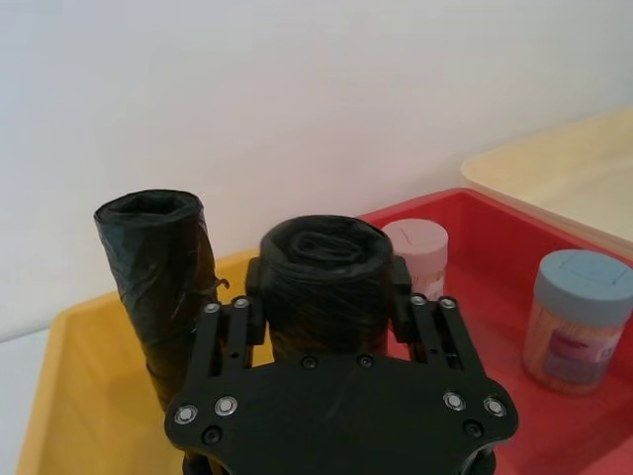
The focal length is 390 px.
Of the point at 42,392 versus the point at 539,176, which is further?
the point at 539,176

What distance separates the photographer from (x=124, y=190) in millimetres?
331

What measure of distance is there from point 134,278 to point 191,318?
36 millimetres

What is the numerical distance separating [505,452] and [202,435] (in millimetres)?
211

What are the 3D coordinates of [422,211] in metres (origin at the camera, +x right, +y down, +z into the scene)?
(0.103, -0.027, 0.375)

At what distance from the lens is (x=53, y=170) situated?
30.1cm

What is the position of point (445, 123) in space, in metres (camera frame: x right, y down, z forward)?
(0.156, -0.139, 0.467)

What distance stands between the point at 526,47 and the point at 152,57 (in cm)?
40.8

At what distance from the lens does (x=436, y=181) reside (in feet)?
1.663

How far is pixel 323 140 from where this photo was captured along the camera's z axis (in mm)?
407

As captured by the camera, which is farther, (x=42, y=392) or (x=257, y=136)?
(x=257, y=136)

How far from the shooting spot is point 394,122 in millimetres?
441

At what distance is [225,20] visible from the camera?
320 mm

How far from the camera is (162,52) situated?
1.007ft

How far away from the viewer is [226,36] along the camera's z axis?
1.067 feet

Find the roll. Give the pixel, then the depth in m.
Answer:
(326, 272), 0.146 m

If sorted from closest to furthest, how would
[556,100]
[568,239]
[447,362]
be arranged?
[447,362] < [568,239] < [556,100]

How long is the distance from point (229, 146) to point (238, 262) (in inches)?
4.59
